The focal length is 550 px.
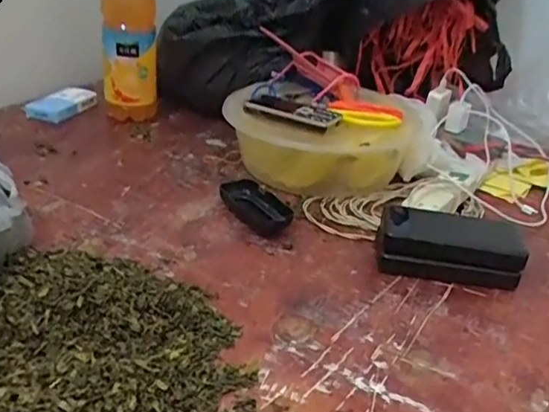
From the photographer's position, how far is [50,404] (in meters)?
0.366

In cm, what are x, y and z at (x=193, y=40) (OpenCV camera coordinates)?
(-13.8, -28.1, 93.4)

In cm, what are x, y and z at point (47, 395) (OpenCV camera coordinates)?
(-15.2, 12.7, 37.0)

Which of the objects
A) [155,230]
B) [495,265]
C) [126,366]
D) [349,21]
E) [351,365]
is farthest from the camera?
[349,21]

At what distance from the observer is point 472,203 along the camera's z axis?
2.402 feet

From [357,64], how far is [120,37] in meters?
0.437

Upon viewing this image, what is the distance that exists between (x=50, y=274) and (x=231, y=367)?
0.170 metres

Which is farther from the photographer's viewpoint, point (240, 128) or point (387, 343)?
point (240, 128)

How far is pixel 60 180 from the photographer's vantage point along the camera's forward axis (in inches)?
28.43

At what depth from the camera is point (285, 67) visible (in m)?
0.900

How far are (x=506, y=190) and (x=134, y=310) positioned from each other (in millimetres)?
575

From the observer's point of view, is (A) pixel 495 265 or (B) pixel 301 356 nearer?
(B) pixel 301 356

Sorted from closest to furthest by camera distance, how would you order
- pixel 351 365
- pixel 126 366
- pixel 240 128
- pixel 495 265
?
1. pixel 126 366
2. pixel 351 365
3. pixel 495 265
4. pixel 240 128

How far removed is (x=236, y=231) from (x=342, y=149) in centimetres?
17.2

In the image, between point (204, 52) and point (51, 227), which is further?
point (204, 52)

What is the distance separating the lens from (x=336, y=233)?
26.51 inches

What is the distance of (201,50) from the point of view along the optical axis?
938 mm

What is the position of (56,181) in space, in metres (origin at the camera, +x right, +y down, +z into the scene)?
(-0.284, -0.032, 0.718)

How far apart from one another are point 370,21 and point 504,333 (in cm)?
61.4

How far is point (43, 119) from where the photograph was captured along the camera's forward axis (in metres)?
0.885

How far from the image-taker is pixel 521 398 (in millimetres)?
467

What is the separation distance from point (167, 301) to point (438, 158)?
462mm

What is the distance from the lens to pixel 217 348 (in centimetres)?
48.1
